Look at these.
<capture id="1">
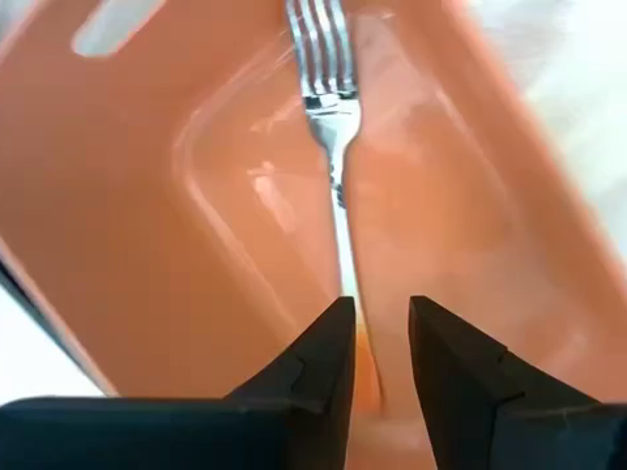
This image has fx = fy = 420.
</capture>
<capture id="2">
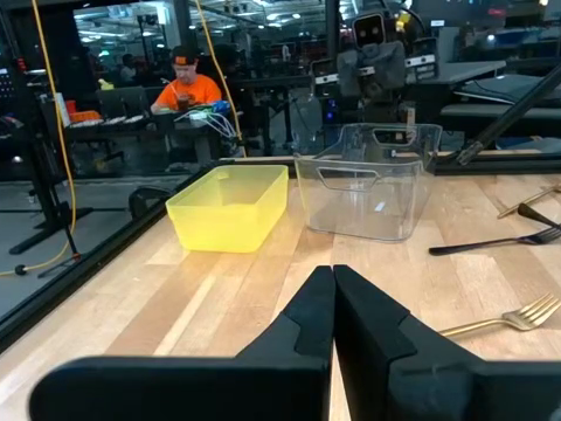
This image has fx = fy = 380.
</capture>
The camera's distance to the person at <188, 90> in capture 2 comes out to 253.2 centimetres.
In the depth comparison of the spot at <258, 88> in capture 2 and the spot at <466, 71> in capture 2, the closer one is the spot at <466, 71> in capture 2.
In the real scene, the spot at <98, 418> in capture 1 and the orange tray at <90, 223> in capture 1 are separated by 13.4 centimetres, point to point.
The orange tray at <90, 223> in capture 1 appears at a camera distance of 15.4 centimetres.
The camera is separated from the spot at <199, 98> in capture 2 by 255.0 centimetres.
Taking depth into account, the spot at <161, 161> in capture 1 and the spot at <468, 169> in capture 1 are 12.7 centimetres apart.
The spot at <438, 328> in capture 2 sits 33.1 centimetres from the camera.
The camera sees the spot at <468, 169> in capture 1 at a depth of 15.9 centimetres.
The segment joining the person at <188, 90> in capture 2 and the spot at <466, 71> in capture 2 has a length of 186.3 centimetres.
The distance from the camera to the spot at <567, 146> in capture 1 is 14.9 centimetres.
